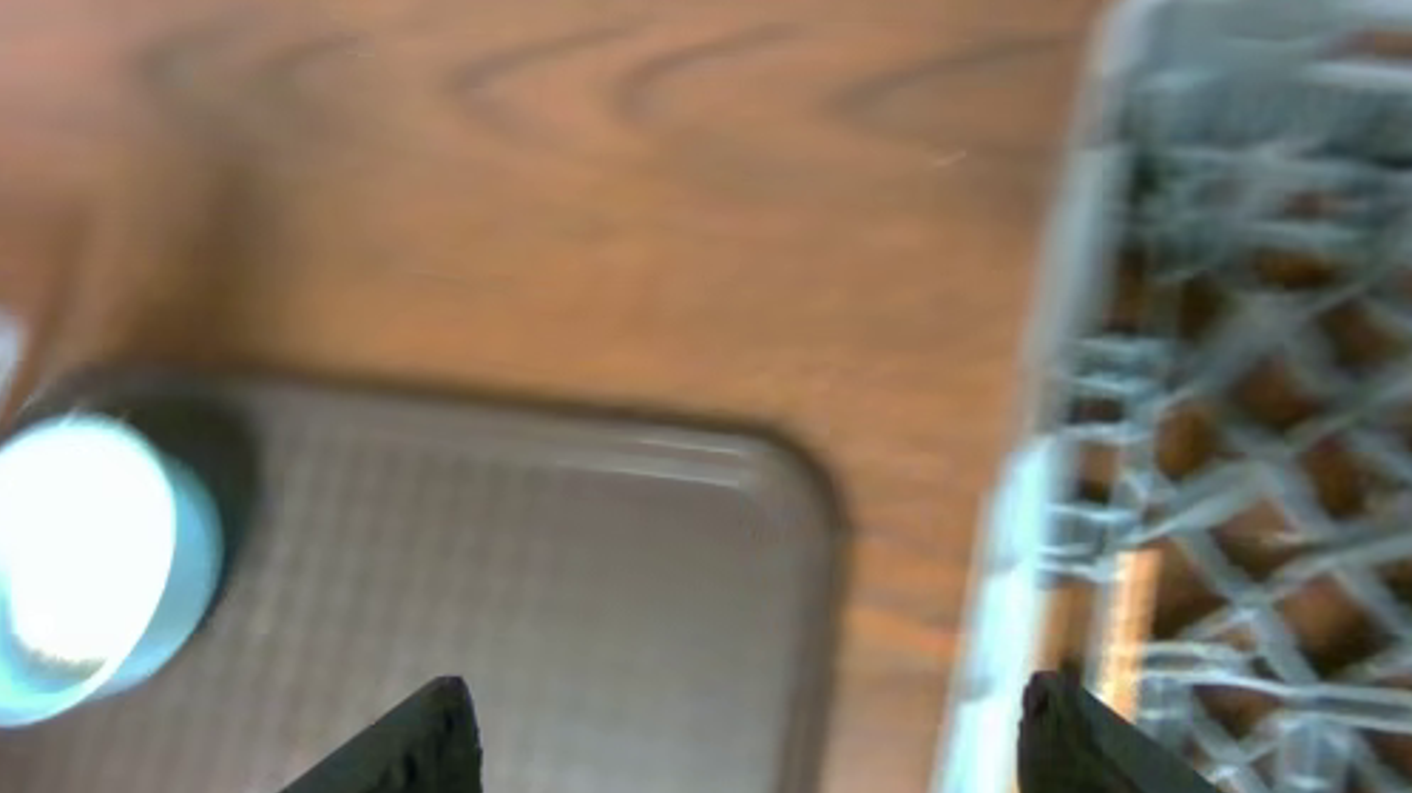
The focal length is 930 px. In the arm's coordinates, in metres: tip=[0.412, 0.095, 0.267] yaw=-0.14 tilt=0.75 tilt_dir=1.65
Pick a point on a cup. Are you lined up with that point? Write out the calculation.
Cup: pixel (72, 558)
Going straight down, the gripper lands at: (871, 716)
Offset right in the image ≈ -0.361 m
Offset up in the image ≈ 0.063 m
Image right, in the arm's axes = (cos(yaw), sin(yaw)) = (cos(-0.14), sin(-0.14)) = (0.990, -0.140)
Image up, in the arm's axes = (-sin(yaw), cos(yaw)) = (0.140, 0.990)
Move = offset right × image right + offset up × image up = -0.361 × (0.990, -0.140) + 0.063 × (0.140, 0.990) = (-0.349, 0.113) m
New position = tip + move = (0.412, 0.095) + (-0.349, 0.113) = (0.063, 0.208) m
Length of the move = √((-0.349)² + 0.113²) = 0.367 m
Lined up (within 0.02 m)? 0.367 ≥ 0.02, so no
